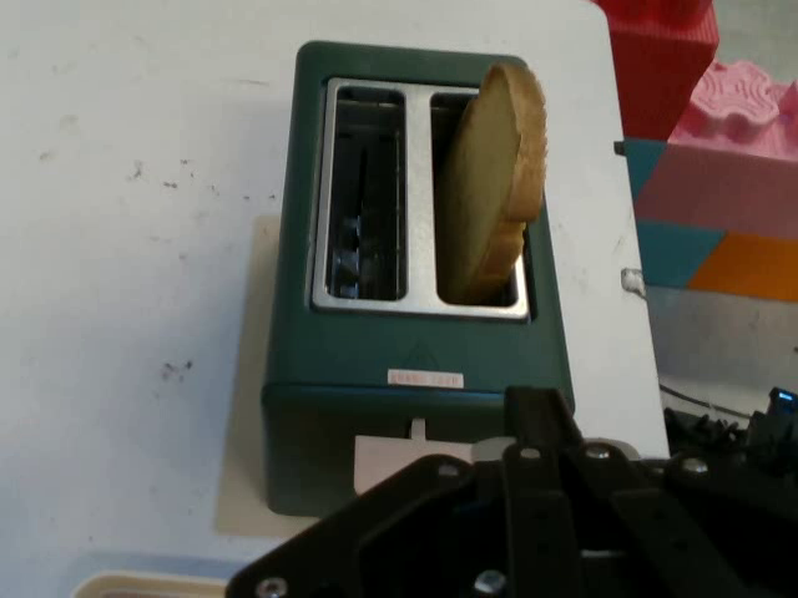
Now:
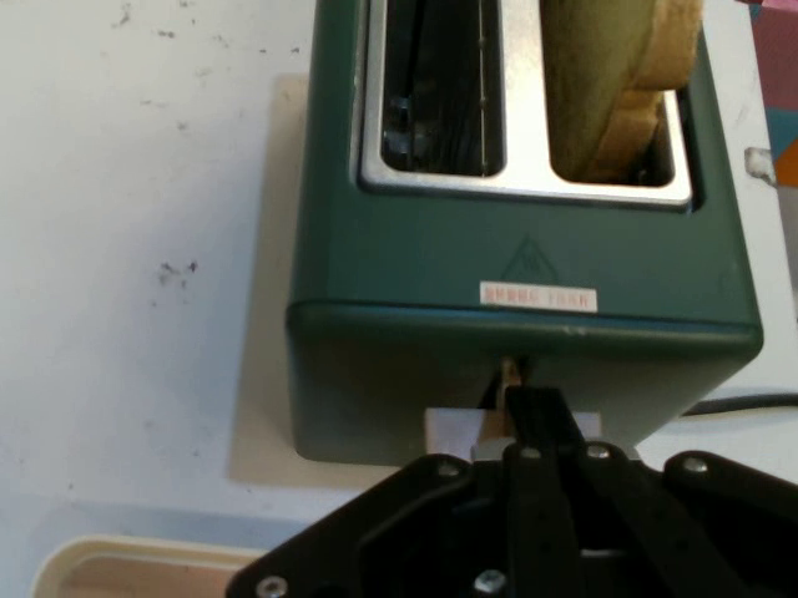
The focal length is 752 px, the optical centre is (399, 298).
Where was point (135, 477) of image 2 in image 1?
[141, 531]
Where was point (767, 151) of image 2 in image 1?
[639, 270]
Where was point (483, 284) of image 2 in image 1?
[389, 371]
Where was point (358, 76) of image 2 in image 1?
[311, 235]
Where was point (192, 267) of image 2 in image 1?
[188, 365]
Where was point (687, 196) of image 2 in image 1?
[525, 312]
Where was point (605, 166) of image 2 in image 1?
[479, 291]
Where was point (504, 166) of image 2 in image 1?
[406, 294]
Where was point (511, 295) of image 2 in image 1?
[408, 378]
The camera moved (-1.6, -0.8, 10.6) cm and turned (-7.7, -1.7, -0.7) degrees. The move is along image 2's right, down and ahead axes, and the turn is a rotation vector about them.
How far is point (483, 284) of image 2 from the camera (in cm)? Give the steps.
In image 1: (389, 371)
Lens distortion: small
Corrected for the turn = (389, 371) rotated by (7.7, 1.7, 0.7) degrees = (411, 270)
Shift in x = 411 - 483 = -72 px
Pixels from centre = 411 - 399 = 12 px
Depth = (focal length · move right - pixels from centre · move ahead) / shift = (752 · (-1.6) - 12 · 10.6) / (-72) = (-1203.2 - 127.2) / (-72) = -1330.4 / (-72) = 18.5 cm
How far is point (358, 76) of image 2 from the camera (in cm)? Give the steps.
In image 1: (311, 235)
Lens distortion: small
Corrected for the turn = (311, 235) rotated by (7.7, 1.7, 0.7) degrees = (333, 131)
Shift in y = 131 - 76 = 55 px
Pixels from centre = 131 - 298 = -167 px
Depth = (focal length · move down - pixels from centre · move ahead) / shift = (752 · (-0.8) - (-167) · 10.6) / 55 = (-601.6 - (-1770.2)) / 55 = 1168.6 / 55 = 21.2 cm
